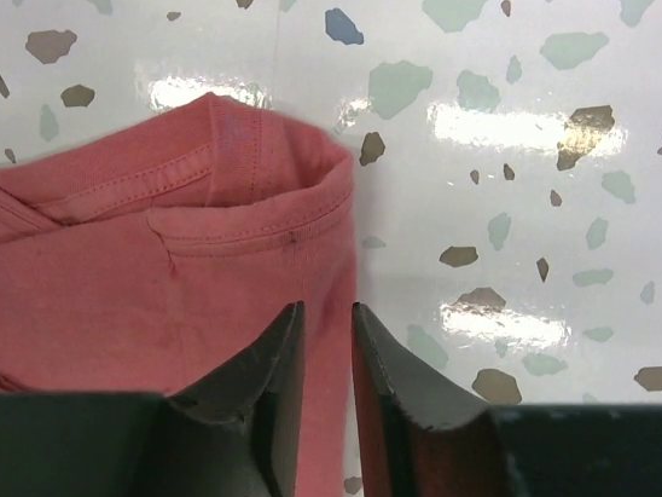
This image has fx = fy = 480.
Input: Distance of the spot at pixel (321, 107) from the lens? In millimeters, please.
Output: In camera coordinates, the spot at pixel (321, 107) has a depth of 174mm.
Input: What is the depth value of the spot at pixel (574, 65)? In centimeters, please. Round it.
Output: The z-distance from the camera to the spot at pixel (574, 65) is 16cm.
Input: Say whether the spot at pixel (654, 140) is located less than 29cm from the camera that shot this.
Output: yes
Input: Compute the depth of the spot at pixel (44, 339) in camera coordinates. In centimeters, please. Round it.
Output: The spot at pixel (44, 339) appears at a camera distance of 20cm.
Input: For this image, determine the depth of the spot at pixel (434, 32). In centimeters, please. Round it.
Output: The z-distance from the camera to the spot at pixel (434, 32) is 16cm.
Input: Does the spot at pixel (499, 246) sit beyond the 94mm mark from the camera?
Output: yes
